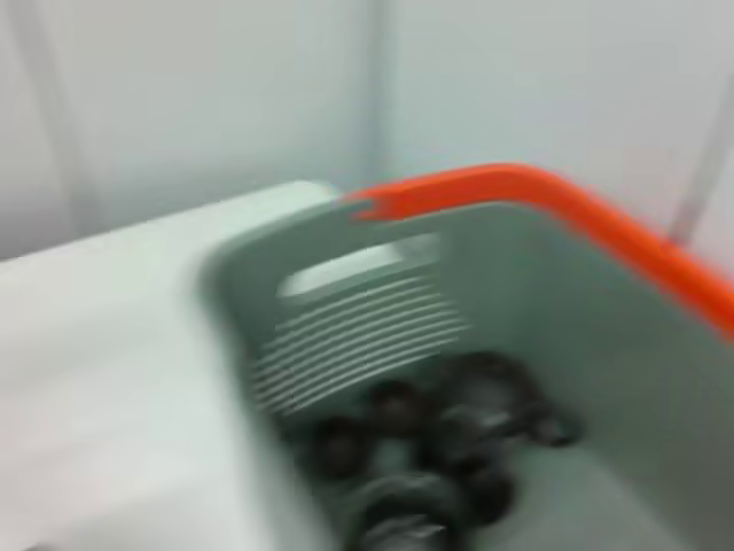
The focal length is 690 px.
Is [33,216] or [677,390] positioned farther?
[33,216]

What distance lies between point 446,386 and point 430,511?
91 millimetres

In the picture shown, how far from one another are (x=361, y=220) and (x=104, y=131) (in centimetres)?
35.1

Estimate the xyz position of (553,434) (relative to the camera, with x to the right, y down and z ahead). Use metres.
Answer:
(0.130, 0.113, 0.505)

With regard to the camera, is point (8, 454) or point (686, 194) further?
point (8, 454)

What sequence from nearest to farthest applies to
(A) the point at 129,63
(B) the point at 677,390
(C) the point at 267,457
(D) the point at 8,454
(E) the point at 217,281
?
(C) the point at 267,457 → (E) the point at 217,281 → (B) the point at 677,390 → (D) the point at 8,454 → (A) the point at 129,63

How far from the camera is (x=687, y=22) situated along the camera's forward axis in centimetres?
36.5

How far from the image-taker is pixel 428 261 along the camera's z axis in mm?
466

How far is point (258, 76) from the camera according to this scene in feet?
2.25

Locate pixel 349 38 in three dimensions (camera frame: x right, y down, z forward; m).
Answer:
(-0.025, -0.243, 0.706)

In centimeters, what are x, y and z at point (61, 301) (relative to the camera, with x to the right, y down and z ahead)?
(-26.5, 1.9, 59.3)

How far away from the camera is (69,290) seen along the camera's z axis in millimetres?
602

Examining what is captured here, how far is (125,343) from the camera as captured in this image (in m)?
0.56

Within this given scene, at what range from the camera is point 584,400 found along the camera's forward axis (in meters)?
0.49

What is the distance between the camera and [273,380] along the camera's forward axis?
456mm

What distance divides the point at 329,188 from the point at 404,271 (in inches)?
13.96

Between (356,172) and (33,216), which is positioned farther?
(356,172)

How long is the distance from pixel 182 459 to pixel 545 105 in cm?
35.3

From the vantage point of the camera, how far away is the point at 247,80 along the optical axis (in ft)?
2.25

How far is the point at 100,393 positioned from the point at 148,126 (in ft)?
0.89

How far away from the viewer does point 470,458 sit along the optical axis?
1.382 feet

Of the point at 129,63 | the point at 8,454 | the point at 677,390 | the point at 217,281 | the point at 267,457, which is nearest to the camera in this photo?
the point at 267,457

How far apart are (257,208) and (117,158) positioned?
0.14 metres
